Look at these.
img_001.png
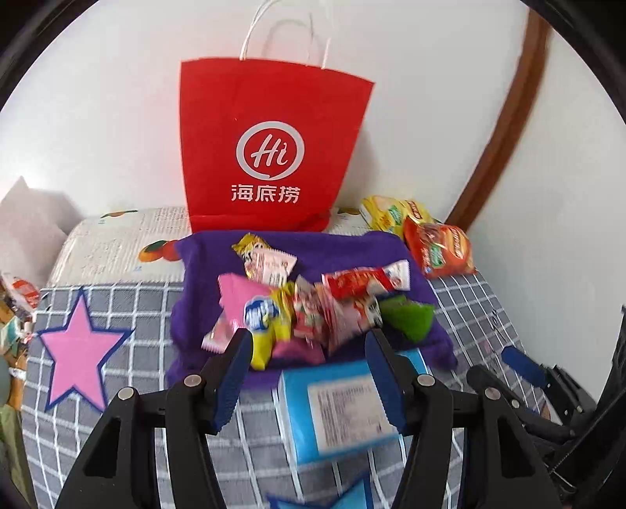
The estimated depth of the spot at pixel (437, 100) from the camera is 35.2 centimetres.
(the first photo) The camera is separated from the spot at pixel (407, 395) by 6.9 centimetres.
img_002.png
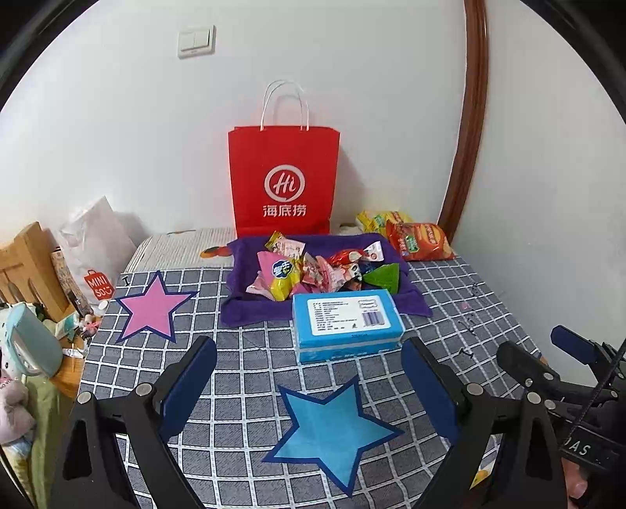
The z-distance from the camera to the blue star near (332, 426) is 25.8 centimetres.
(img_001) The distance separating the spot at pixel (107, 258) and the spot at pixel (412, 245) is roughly 52.2 centimetres.
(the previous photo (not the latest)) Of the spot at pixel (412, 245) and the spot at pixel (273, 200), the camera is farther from the spot at pixel (412, 245).
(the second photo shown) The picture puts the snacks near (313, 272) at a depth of 44.0 centimetres.
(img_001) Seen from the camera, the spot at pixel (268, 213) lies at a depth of 34.7 centimetres.
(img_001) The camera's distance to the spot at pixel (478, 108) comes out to 36.6 centimetres.
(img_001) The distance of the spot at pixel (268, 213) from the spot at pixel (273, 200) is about 2.5 centimetres.
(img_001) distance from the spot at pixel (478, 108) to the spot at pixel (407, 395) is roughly 64.8 centimetres
